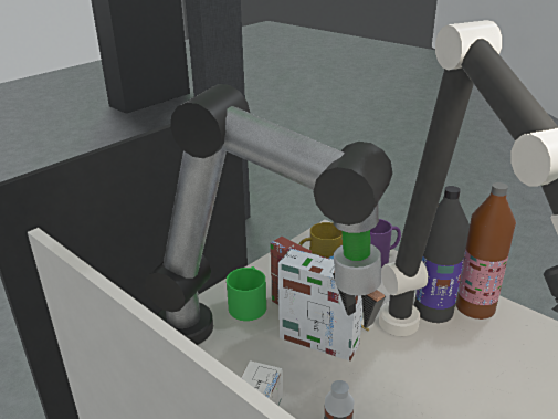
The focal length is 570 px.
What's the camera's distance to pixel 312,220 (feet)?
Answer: 9.4ft
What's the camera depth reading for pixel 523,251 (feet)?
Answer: 8.6ft
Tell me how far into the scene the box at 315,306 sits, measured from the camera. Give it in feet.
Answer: 3.7ft
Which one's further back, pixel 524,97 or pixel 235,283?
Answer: pixel 235,283
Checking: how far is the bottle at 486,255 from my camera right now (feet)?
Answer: 3.9ft
